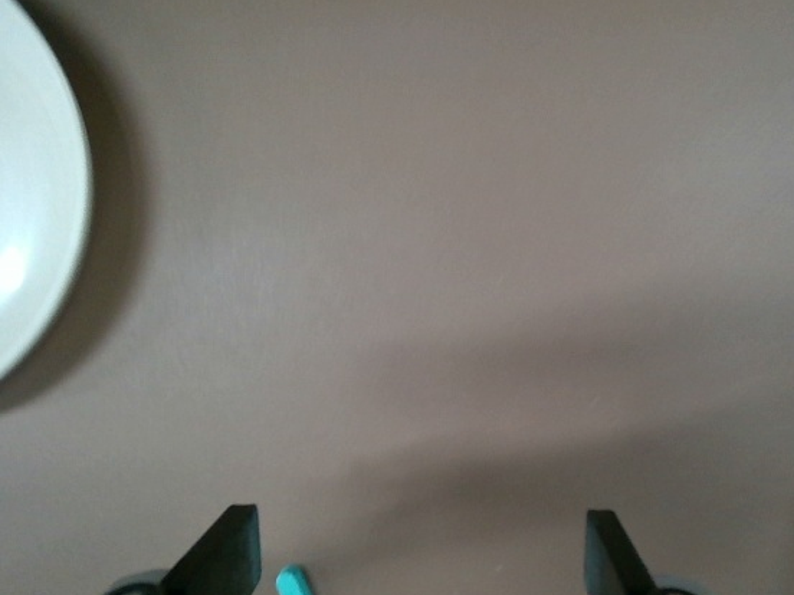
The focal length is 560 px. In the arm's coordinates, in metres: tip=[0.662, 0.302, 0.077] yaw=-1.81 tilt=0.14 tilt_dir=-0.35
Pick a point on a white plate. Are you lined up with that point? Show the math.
White plate: pixel (46, 176)
Going straight down, the gripper lands at: (435, 457)
Error right in the picture ≈ -0.161 m
Error up in the picture ≈ 0.122 m
Picture right, in the arm's axes = (cos(yaw), sin(yaw)) = (cos(-1.81), sin(-1.81)) = (-0.237, -0.972)
Picture up, in the arm's axes = (-sin(yaw), cos(yaw)) = (0.972, -0.237)
Move = error right × picture right + error up × picture up = -0.161 × (-0.237, -0.972) + 0.122 × (0.972, -0.237) = (0.157, 0.128) m
Target = tip + move = (0.662, 0.302) + (0.157, 0.128) = (0.819, 0.430) m
Distance to move = √(0.157² + 0.128²) = 0.203 m
Lined up (within 0.02 m)? 0.203 ≥ 0.02, so no
